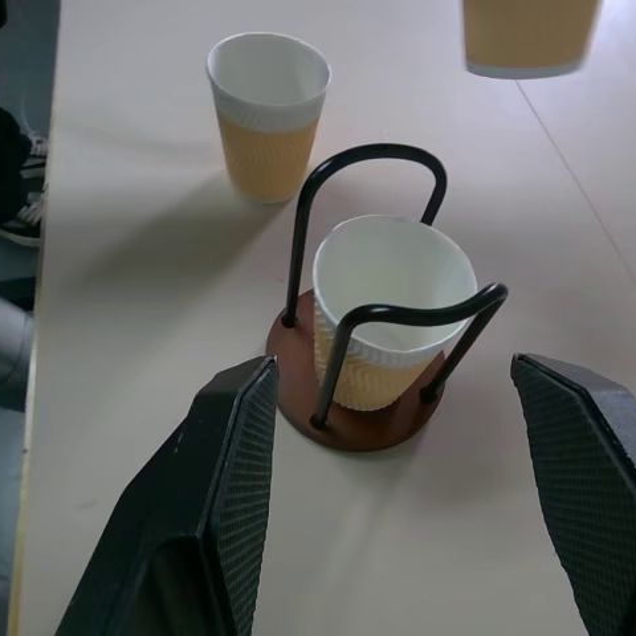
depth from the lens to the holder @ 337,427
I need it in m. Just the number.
0.282
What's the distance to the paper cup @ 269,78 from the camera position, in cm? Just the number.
34.4
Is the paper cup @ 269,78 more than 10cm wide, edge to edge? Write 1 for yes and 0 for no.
0
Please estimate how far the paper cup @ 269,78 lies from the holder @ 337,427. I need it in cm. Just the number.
22.9
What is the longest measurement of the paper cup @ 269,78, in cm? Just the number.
10.5
